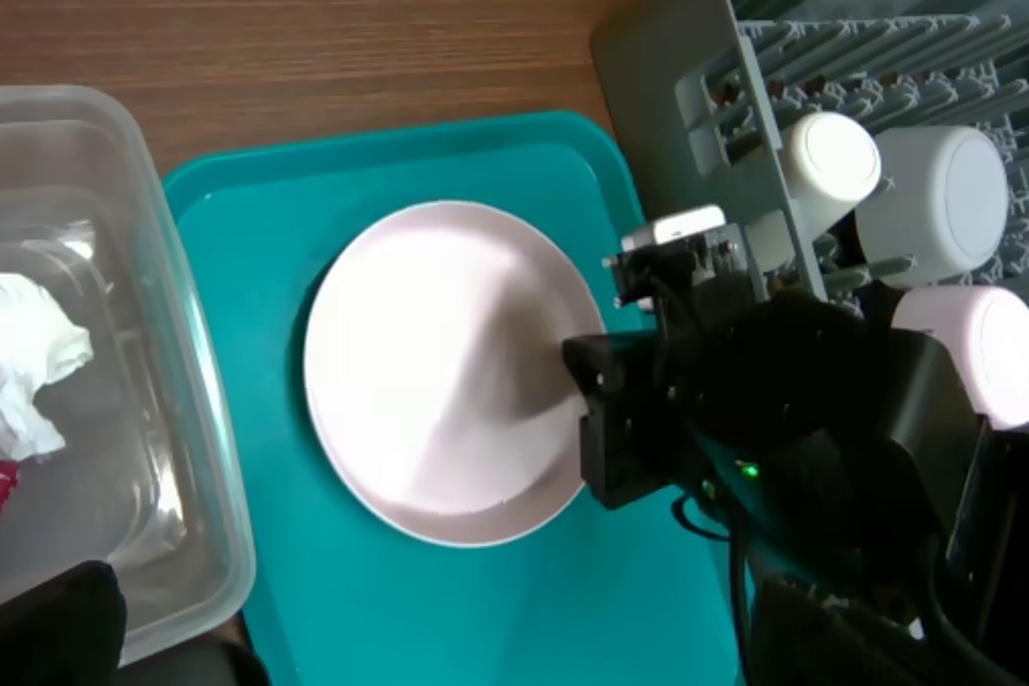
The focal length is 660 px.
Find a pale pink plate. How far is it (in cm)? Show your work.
Position in the image: (421, 374)
Edge pixels: (424, 540), (473, 201)
Span in the image = sqrt((473 - 424)^2 + (540 - 201)^2) = 343 px
True span: about 18.3 cm
Depth = focal length * true span / span in the image = 660 * 18.3 / 343 = 35.2 cm
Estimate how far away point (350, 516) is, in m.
0.339
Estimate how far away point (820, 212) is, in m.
0.375
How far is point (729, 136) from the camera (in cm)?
39.2
